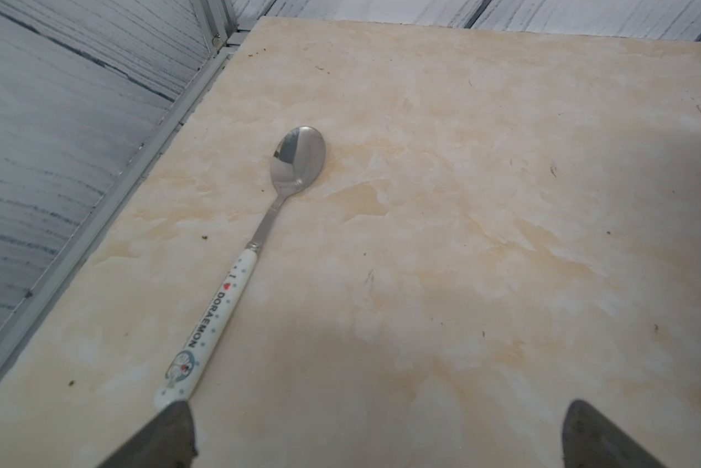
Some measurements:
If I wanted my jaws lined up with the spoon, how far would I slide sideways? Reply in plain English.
4.5 centimetres to the left or so.

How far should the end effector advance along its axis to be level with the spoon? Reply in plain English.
Around 16.1 centimetres to go.

